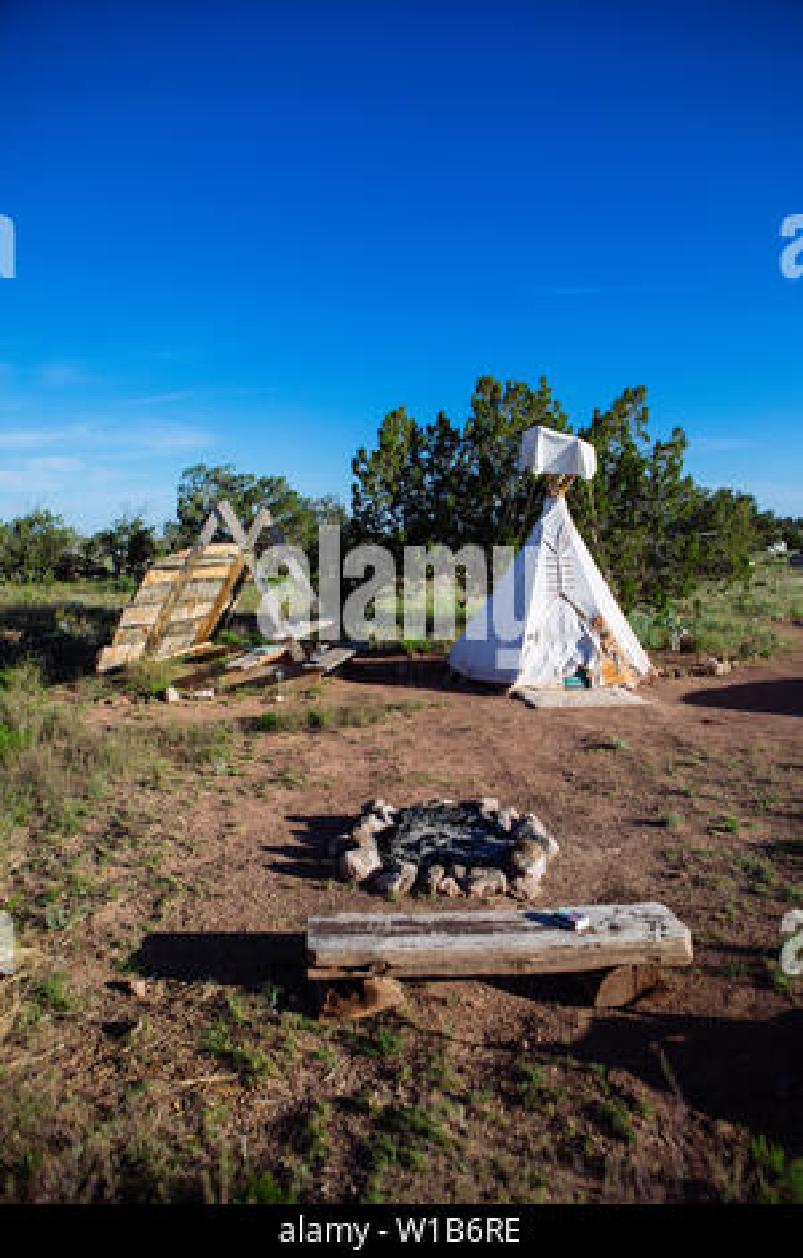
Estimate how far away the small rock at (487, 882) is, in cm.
408.6
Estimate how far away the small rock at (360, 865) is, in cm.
430.7
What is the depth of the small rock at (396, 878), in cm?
415.6
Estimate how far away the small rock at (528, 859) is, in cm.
426.0
